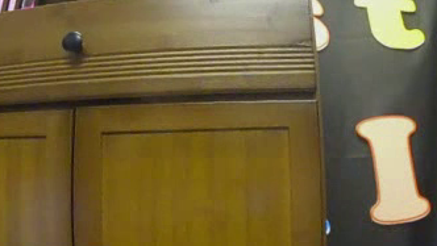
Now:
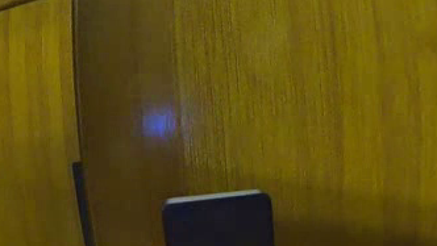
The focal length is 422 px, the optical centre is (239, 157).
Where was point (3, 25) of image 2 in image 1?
out of view
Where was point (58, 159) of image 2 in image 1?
out of view
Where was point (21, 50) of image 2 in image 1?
out of view
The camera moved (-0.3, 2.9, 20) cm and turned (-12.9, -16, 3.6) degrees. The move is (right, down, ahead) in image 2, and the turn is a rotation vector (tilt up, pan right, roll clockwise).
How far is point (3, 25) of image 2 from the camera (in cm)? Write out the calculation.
In image 1: out of view, so can't triangulate
Depth ~ 30.8 cm
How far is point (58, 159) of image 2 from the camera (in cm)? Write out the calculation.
In image 1: out of view, so can't triangulate
Depth ~ 30.8 cm
